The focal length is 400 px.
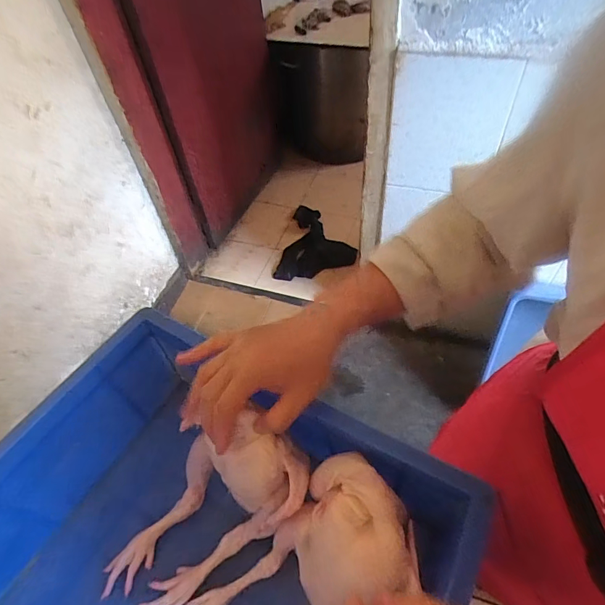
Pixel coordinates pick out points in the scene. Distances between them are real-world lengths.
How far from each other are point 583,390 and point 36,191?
3.929ft

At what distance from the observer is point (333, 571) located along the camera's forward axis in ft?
1.129

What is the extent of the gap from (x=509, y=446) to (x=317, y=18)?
2562 millimetres

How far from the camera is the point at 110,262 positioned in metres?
1.332

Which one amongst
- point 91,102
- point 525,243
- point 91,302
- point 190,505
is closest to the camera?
point 525,243

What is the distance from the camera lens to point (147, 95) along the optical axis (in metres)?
1.128

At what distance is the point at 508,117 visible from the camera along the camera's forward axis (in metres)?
0.908

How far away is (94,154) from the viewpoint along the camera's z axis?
3.808 feet

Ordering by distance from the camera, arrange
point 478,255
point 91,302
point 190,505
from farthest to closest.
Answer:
point 91,302 > point 190,505 > point 478,255

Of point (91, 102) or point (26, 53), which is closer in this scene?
point (26, 53)

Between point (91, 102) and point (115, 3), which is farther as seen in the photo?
point (91, 102)

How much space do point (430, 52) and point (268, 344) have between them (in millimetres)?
820

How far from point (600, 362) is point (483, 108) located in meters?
0.858

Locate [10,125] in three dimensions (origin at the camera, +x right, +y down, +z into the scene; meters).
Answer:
(-0.657, -0.401, 0.919)

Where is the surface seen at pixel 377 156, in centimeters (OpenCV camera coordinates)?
(20.4, -39.6, 108.4)

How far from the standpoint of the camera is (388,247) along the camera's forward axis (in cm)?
43.1

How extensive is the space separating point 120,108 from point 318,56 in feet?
3.453

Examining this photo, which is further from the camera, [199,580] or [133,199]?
[133,199]

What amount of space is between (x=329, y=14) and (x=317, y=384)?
2580 mm

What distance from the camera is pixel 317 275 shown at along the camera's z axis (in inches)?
70.45

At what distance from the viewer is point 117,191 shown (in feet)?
4.220

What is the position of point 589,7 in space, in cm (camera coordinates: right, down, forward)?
(53.7, -55.2, 73.2)

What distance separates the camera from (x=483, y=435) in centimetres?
45.6
